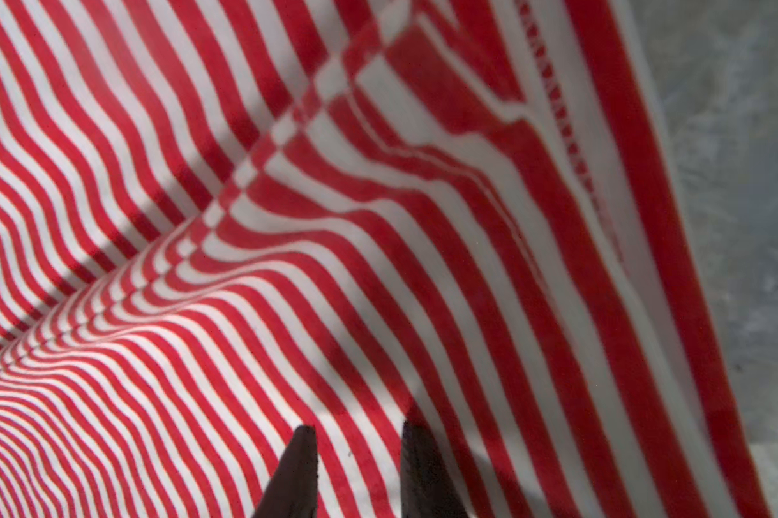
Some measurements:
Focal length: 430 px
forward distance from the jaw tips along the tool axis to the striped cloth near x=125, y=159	3.0 centimeters
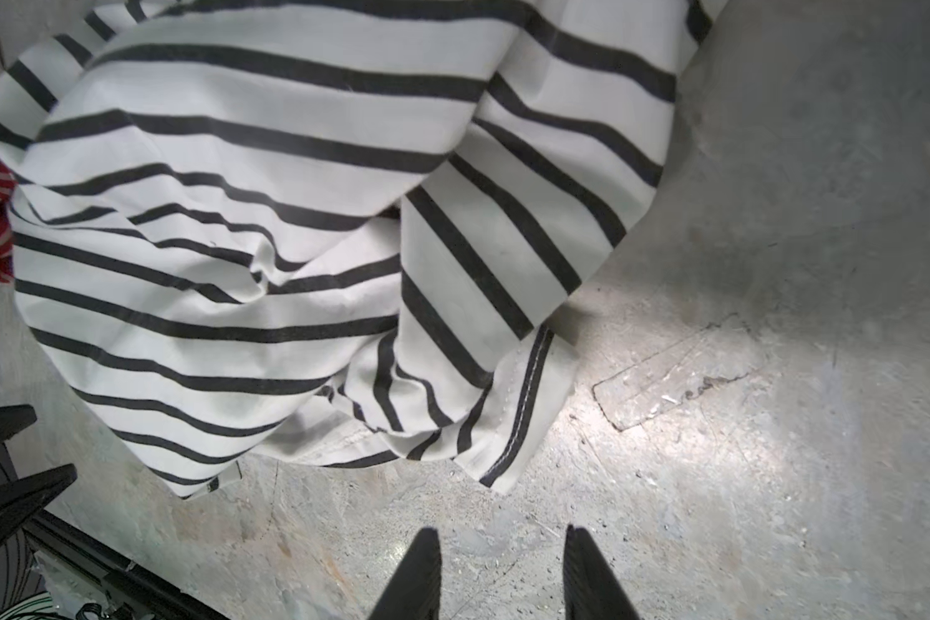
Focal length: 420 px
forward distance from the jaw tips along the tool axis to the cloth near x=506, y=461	5.2 centimeters
